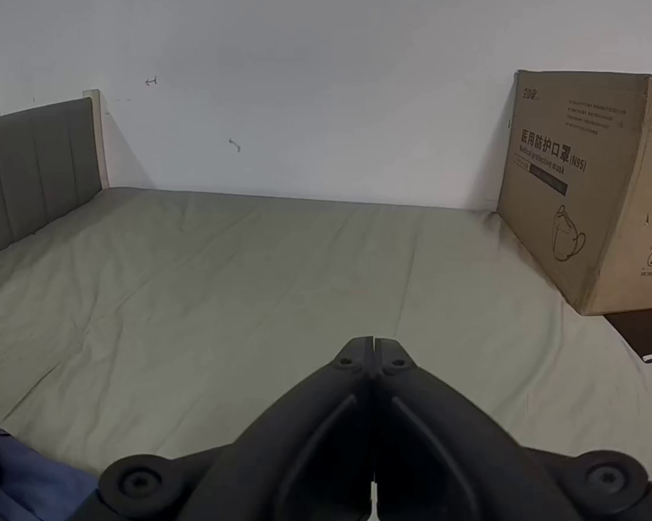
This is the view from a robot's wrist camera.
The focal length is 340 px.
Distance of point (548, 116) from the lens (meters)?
0.696 m
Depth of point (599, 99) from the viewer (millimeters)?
477 mm
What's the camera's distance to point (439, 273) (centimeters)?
72.7 cm
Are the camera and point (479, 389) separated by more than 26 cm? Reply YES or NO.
YES
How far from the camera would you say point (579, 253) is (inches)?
23.2 in
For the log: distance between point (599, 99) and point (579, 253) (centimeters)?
33.4 cm
